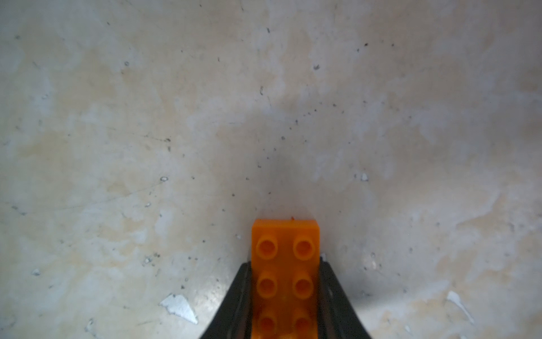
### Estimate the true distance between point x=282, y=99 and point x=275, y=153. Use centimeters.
Around 2.2 centimetres.

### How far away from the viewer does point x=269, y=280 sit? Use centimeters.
Around 7.8 centimetres.

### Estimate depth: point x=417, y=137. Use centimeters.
Around 8.5 centimetres.

